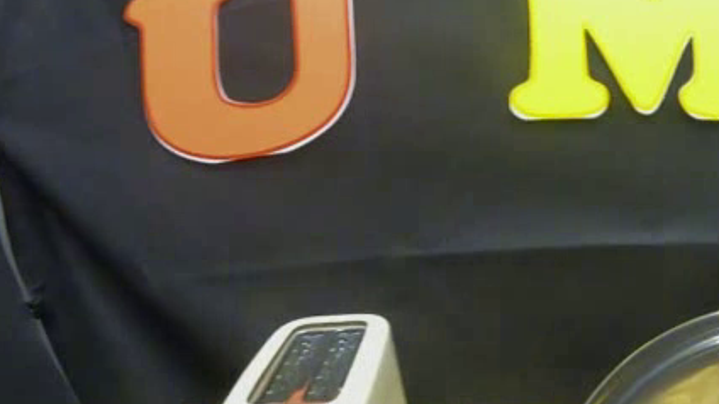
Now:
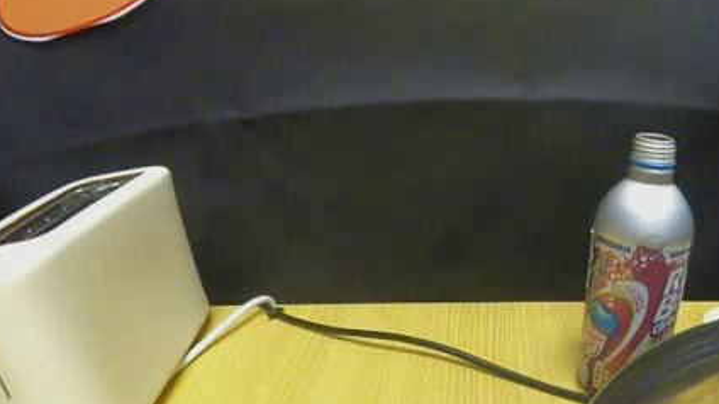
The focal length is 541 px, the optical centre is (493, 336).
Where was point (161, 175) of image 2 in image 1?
[383, 323]
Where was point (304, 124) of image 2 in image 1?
[475, 262]
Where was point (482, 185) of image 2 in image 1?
[619, 311]
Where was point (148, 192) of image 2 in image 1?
[383, 341]
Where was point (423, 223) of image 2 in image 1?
[572, 341]
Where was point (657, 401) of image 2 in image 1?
moved
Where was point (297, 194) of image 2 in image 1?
[469, 319]
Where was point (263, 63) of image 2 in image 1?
[435, 207]
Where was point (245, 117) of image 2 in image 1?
[421, 254]
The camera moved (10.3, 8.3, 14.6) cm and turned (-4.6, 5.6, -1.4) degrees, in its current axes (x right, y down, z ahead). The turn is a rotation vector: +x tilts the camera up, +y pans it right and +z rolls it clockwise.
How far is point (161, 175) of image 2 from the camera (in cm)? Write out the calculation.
In image 1: (383, 323)
Lens distortion: too large to triangulate
Depth by eye ≈ 34.7 cm
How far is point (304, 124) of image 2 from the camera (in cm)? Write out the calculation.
In image 1: (475, 262)
Lens distortion: too large to triangulate
Depth by eye ≈ 46.3 cm
